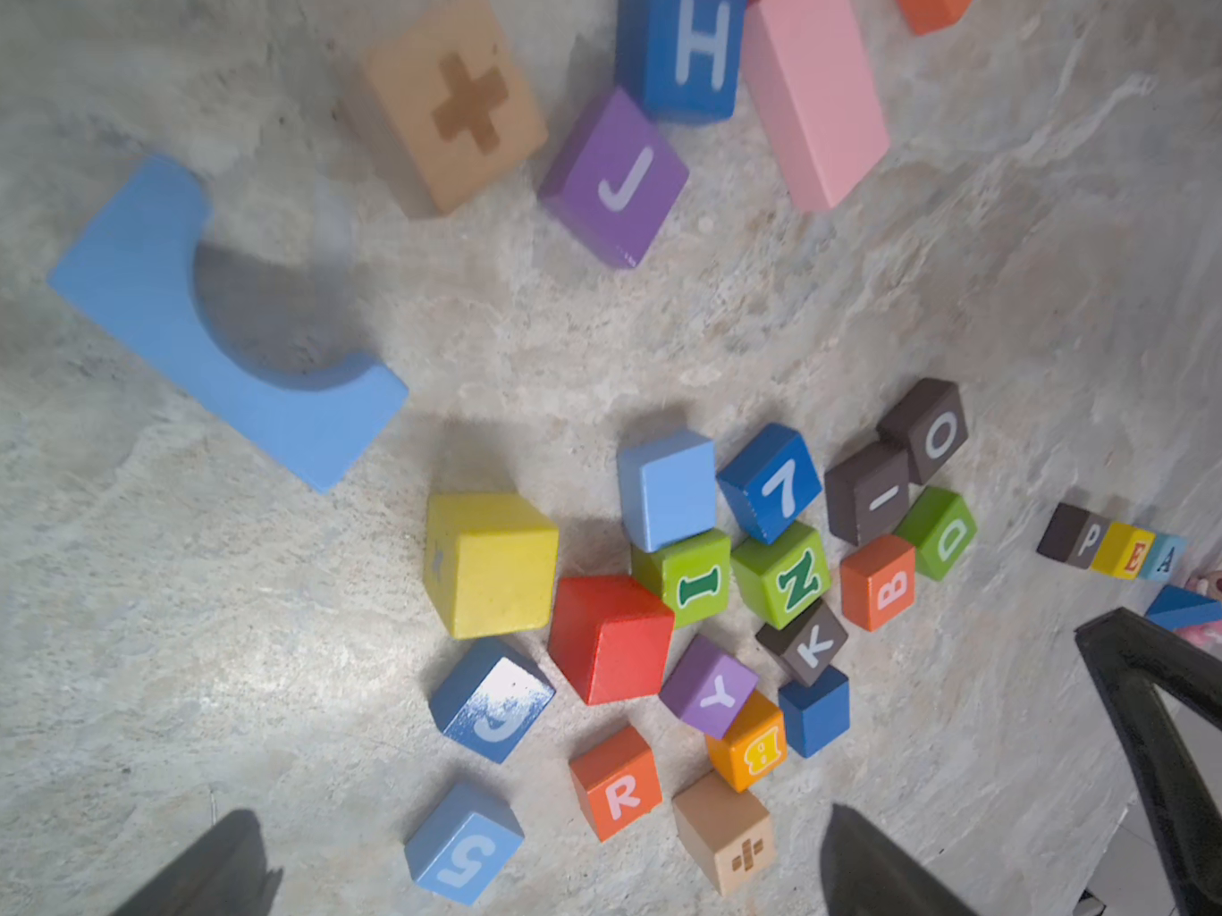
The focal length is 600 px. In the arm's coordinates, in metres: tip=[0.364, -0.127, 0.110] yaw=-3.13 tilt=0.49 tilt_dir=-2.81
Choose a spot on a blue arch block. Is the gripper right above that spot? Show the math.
Blue arch block: pixel (313, 421)
Going straight down, the gripper lands at: (400, 574)
Offset right in the picture ≈ -0.021 m
Offset up in the picture ≈ 0.051 m
Picture right, in the arm's axes = (cos(yaw), sin(yaw)) = (cos(-3.13), sin(-3.13)) = (-1.000, -0.012)
Picture up, in the arm's axes = (-sin(yaw), cos(yaw)) = (0.012, -1.000)
Move = offset right · picture right + offset up · picture up = -0.021 · (-1.000, -0.012) + 0.051 · (0.012, -1.000) = (0.022, -0.051) m
New position = tip + move = (0.364, -0.127) + (0.022, -0.051) = (0.386, -0.178) m
Distance to move = √(0.022² + (-0.051)²) = 0.056 m
Lined up (within 0.02 m)? 0.056 ≥ 0.02, so no
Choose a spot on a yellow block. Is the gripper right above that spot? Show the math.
Yellow block: pixel (1123, 551)
Going straight down, the gripper lands at: (400, 574)
Offset right in the picture ≈ 0.402 m
Offset up in the picture ≈ -0.065 m, ignoring height (the point only appears above the landing spot because of the viewpoint)
Picture right, in the arm's axes = (cos(yaw), sin(yaw)) = (cos(-3.13), sin(-3.13)) = (-1.000, -0.012)
Picture up, in the arm's axes = (-sin(yaw), cos(yaw)) = (0.012, -1.000)
Move = offset right · picture right + offset up · picture up = 0.402 · (-1.000, -0.012) + (-0.065) · (0.012, -1.000) = (-0.403, 0.060) m
New position = tip + move = (0.364, -0.127) + (-0.403, 0.060) = (-0.039, -0.067) m
Distance to move = √((-0.403)² + 0.060²) = 0.407 m
Lined up (within 0.02 m)? 0.407 ≥ 0.02, so no
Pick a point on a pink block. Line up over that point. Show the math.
Pink block: pixel (807, 63)
Going straight down, the gripper lands at: (400, 574)
Offset right in the picture ≈ 0.119 m
Offset up in the picture ≈ 0.130 m
Picture right, in the arm's axes = (cos(yaw), sin(yaw)) = (cos(-3.13), sin(-3.13)) = (-1.000, -0.012)
Picture up, in the arm's axes = (-sin(yaw), cos(yaw)) = (0.012, -1.000)
Move = offset right · picture right + offset up · picture up = 0.119 · (-1.000, -0.012) + 0.130 · (0.012, -1.000) = (-0.117, -0.131) m
New position = tip + move = (0.364, -0.127) + (-0.117, -0.131) = (0.247, -0.258) m
Distance to move = √((-0.117)² + (-0.131)²) = 0.176 m
Lined up to begin with (within 0.02 m)? 0.176 ≥ 0.02, so no
